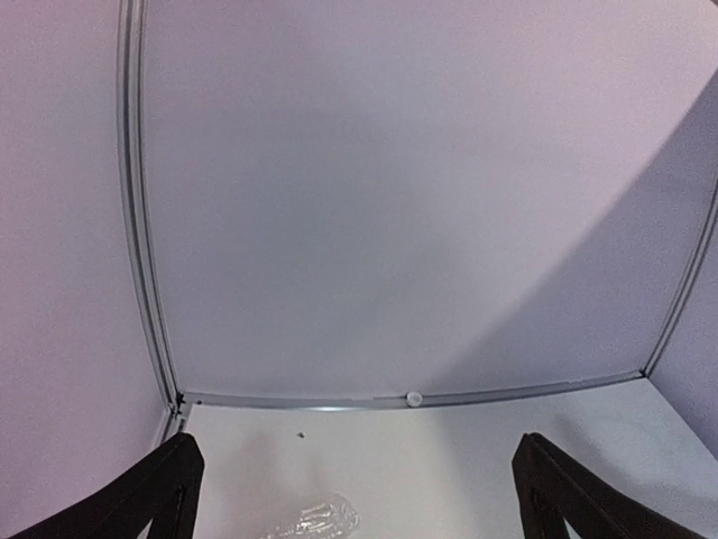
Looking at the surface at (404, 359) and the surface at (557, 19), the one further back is the surface at (404, 359).
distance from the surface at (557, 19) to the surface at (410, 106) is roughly twenty-nine centimetres
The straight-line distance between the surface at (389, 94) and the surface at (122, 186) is forty-one centimetres.
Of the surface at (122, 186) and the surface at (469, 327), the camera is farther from the surface at (469, 327).
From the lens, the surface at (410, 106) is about fifty-one centimetres away.
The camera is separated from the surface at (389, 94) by fifty centimetres.
